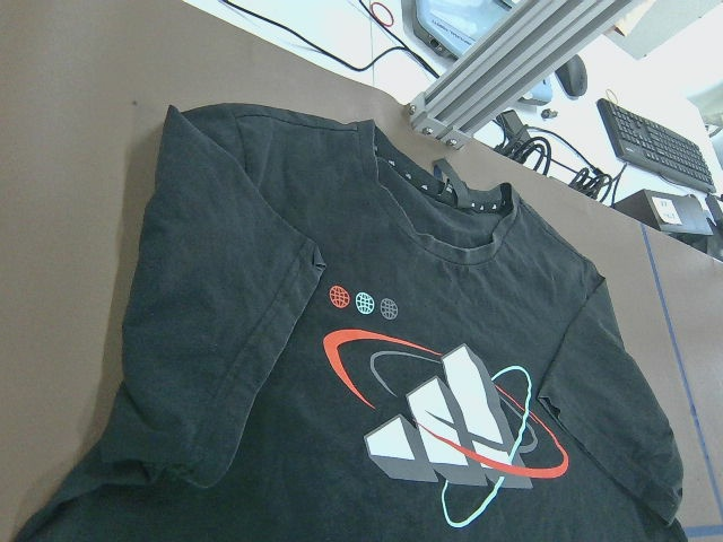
Query: Is the surface at [445, 31] nearer than 2000 mm to the camera or not?
Result: Yes.
Query: Which sits closer to the camera, the surface at [50, 282] or the surface at [484, 77], in this frame?
Result: surface at [50, 282]
Query: Give me the range from the camera to the surface at [18, 356]. Report lengths in mm. Leave out the unit.
Result: 269
Query: Please compute the straight-line distance between the surface at [445, 31] and the surface at [484, 77]. Report lengths in mm. Leave out the unit.
Result: 393
Query: Compared to the surface at [407, 471], how much farther from the lens is the surface at [557, 405]? Report lengths in mm. Leave out the unit.
Result: 115
